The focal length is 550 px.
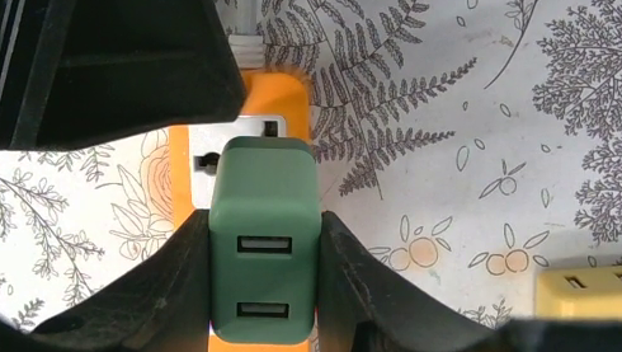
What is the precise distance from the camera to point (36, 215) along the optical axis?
0.230 metres

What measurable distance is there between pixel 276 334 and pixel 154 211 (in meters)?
0.112

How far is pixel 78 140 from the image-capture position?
0.423ft

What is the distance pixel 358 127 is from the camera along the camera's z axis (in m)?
0.215

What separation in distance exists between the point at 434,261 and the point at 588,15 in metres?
0.107

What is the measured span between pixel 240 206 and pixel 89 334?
5.9 cm

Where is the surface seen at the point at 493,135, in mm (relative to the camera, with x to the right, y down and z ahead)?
(69, -16, 213)

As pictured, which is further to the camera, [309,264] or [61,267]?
[61,267]

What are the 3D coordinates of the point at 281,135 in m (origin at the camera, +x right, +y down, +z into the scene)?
(-0.010, -0.014, 0.185)

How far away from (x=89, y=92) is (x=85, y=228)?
115 millimetres

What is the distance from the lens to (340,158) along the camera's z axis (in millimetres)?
218

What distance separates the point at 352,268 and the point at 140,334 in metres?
0.044

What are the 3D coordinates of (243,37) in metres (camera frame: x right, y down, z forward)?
(-0.025, -0.051, 0.197)

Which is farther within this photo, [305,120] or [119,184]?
[119,184]

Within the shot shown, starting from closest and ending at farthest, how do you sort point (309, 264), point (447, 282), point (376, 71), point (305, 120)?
point (309, 264) < point (305, 120) < point (376, 71) < point (447, 282)

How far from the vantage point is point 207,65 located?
0.512 ft

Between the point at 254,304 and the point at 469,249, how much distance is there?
12.2 cm

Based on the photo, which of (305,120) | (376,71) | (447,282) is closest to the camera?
(305,120)

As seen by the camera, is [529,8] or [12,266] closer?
[529,8]

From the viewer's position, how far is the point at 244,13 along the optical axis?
20.4cm

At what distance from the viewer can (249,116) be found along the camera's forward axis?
18.4cm

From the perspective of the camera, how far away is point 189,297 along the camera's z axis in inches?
3.76

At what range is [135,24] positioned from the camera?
13.0cm
